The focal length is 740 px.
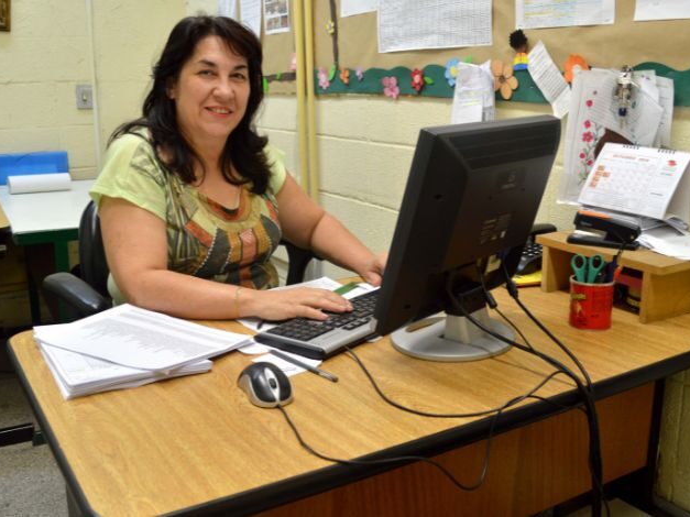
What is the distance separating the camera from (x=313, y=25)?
2691 millimetres

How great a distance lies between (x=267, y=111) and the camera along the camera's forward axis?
3111 mm

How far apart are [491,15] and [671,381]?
1.01 m

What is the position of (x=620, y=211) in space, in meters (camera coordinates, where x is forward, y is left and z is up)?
(1.59, -0.59, 0.10)

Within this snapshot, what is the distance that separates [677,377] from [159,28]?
2984mm

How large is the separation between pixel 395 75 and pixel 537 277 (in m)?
0.92

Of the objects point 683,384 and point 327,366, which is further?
point 683,384

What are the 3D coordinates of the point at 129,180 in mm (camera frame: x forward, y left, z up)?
(1647, 478, 172)

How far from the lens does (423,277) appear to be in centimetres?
113

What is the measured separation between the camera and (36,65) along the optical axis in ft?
11.2

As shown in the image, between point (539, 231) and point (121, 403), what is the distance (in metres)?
1.08

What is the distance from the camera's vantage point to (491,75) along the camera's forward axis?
6.40 feet

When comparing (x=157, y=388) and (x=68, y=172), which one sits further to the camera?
(x=68, y=172)

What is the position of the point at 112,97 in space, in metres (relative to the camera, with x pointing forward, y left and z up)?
(3.63, 1.13, 0.79)

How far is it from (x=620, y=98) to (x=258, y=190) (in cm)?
89

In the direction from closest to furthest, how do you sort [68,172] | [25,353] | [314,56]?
[25,353]
[314,56]
[68,172]

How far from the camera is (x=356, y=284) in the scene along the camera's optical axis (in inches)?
66.4

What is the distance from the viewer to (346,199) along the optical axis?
107 inches

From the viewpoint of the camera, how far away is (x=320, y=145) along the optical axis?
2805 millimetres

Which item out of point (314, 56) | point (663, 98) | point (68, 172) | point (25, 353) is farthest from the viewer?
point (68, 172)

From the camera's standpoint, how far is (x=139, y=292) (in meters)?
1.54

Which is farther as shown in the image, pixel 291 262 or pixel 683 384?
pixel 291 262

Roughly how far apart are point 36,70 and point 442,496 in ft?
9.47
